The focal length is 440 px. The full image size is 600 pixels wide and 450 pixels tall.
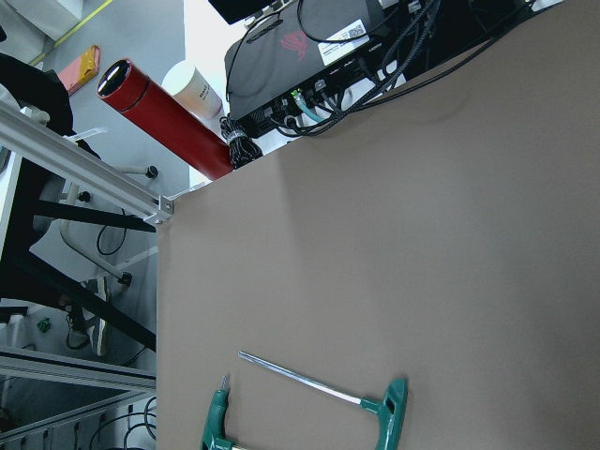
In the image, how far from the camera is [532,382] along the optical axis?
0.343 metres

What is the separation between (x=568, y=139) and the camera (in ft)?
1.327

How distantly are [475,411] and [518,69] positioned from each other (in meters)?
0.344

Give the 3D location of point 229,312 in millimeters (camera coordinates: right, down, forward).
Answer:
(-85, 101, 520)

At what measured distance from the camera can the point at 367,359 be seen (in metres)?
0.415

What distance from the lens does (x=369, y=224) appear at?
47.3 cm

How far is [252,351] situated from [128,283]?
1.569 metres

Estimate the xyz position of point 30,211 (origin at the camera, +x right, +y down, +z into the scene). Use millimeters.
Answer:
(-782, -47, 1261)

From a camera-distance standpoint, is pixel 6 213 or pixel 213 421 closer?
pixel 213 421

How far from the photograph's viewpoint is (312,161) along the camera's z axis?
54.9 centimetres

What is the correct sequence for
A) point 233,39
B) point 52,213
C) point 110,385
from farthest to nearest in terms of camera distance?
1. point 52,213
2. point 110,385
3. point 233,39

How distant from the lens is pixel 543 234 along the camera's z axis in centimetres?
38.2

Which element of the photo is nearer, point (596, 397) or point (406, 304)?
point (596, 397)

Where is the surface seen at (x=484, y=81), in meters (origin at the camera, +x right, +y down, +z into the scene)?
(0.200, -0.160, 0.474)

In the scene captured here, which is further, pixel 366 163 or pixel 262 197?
pixel 262 197

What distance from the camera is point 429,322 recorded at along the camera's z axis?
0.400 metres

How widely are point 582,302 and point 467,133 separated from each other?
20.0 cm

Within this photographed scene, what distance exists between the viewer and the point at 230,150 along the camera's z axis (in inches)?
27.88

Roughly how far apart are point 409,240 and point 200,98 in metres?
0.491

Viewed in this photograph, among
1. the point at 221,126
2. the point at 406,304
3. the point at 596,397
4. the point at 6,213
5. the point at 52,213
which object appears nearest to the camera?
the point at 596,397

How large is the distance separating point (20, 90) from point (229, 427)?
1687 mm

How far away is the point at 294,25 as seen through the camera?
70.7 centimetres

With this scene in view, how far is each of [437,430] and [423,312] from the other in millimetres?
100
